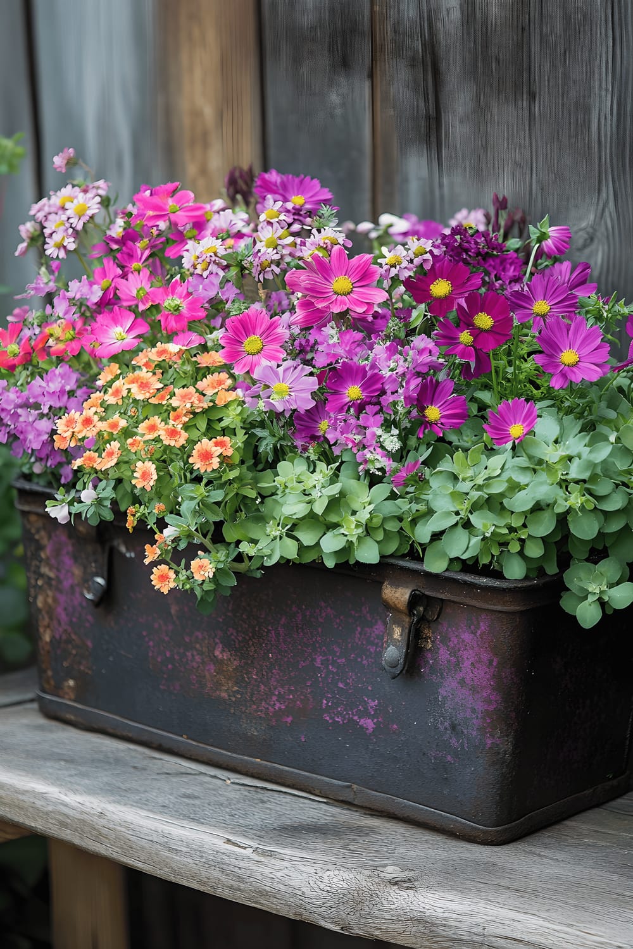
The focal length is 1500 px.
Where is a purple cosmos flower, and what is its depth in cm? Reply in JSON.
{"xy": [572, 351], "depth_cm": 102.8}
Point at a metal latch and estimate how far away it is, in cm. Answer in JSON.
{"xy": [406, 624], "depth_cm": 105.4}
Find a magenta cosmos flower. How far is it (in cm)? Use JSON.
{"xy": [336, 286], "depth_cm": 105.6}
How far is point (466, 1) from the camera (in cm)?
130.1
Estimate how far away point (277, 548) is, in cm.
106.8
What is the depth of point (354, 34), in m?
1.37
